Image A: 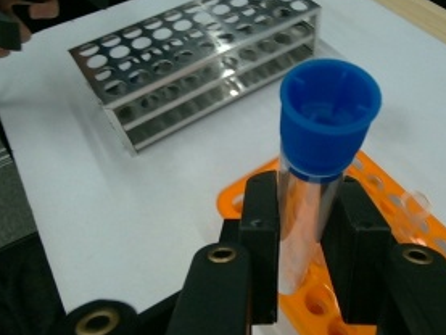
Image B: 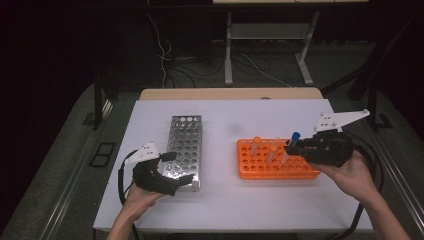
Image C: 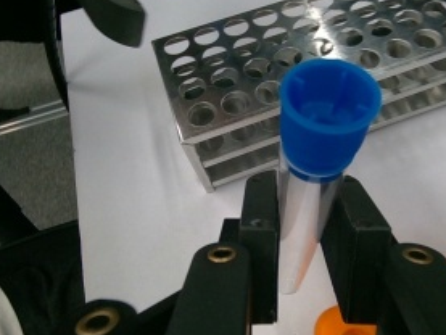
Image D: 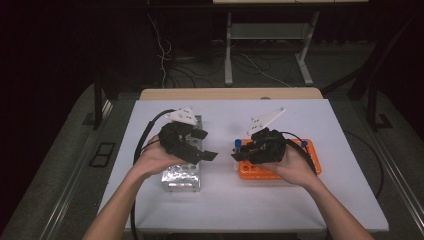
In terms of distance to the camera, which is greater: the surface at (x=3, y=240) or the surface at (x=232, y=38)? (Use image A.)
The surface at (x=3, y=240).
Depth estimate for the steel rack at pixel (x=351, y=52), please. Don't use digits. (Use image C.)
Twenty-three centimetres.
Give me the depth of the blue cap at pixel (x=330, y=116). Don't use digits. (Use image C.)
Five centimetres.
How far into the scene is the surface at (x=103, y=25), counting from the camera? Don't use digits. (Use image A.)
Fifty-two centimetres.
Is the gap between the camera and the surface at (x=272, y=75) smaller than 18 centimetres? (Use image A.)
No.
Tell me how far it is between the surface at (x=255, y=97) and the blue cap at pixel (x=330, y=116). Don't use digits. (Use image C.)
Eighteen centimetres.
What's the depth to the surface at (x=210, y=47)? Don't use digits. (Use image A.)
Thirty-five centimetres.
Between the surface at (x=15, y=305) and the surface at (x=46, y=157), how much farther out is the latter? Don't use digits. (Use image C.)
Eighty-five centimetres.
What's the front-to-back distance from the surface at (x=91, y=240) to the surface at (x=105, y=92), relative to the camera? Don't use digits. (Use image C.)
Eight centimetres.
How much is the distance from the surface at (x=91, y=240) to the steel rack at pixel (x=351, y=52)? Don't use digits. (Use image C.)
Twenty-four centimetres.
